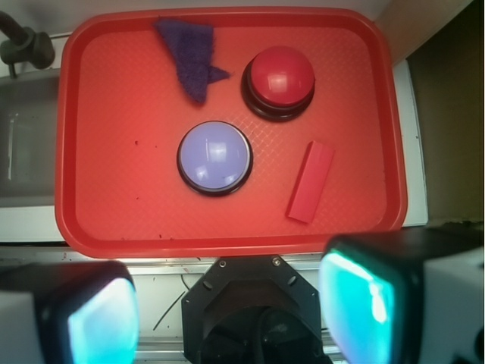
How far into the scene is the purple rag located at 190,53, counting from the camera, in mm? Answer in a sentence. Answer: The camera sees the purple rag located at 190,53 at a depth of 289 mm.
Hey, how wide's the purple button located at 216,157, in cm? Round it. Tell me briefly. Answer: The purple button located at 216,157 is roughly 8 cm across.
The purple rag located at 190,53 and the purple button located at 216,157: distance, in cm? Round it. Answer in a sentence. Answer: From the purple rag located at 190,53 to the purple button located at 216,157 it is 13 cm.
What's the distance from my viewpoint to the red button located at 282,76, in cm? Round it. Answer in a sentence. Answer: From the viewpoint of this photo, the red button located at 282,76 is 27 cm away.
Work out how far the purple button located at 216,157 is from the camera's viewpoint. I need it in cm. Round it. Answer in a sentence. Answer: The camera is separated from the purple button located at 216,157 by 27 cm.
